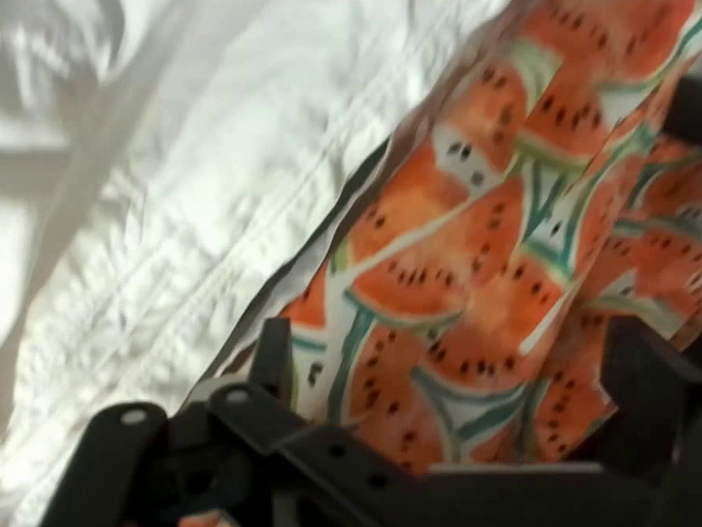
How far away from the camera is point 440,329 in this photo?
261 millimetres

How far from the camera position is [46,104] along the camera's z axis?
0.221m

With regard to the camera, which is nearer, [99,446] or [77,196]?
[99,446]

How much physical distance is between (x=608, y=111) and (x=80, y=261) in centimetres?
23.9

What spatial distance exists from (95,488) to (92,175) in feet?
0.580

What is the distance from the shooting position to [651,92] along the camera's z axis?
0.269 m

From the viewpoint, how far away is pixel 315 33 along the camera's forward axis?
254mm

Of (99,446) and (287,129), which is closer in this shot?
(99,446)

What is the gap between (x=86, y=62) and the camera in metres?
0.222

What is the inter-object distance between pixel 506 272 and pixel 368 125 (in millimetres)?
94

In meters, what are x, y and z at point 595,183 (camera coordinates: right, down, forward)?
(0.112, -0.037, 0.269)

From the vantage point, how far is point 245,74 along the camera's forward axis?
24.7cm

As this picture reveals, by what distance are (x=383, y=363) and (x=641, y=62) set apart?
0.178 m

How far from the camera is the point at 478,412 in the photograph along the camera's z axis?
10.46 inches

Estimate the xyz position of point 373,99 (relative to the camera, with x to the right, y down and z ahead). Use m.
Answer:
(0.010, -0.076, 0.270)

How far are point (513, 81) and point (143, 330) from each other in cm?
19.8

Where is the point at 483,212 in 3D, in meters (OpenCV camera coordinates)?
(0.059, -0.022, 0.260)

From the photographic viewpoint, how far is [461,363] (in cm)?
26.3

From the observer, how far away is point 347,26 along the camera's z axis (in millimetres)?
257

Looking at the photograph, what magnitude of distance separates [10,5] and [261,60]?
9.4cm

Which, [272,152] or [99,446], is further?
[272,152]
